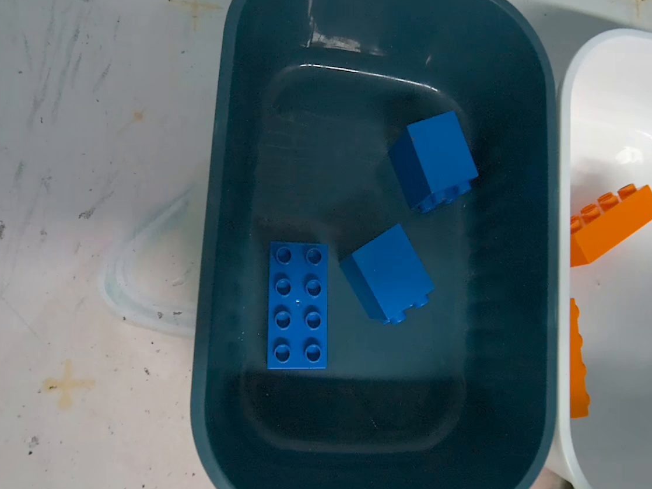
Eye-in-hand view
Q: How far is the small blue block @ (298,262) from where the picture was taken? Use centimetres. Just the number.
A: 21.2
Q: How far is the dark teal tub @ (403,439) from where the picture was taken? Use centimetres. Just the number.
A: 23.2
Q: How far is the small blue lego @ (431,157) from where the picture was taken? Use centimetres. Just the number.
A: 22.0
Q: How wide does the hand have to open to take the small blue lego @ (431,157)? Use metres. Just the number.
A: 0.043
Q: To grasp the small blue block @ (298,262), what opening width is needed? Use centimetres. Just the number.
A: 3.1
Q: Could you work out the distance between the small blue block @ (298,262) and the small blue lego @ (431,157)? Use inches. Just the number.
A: 3.6
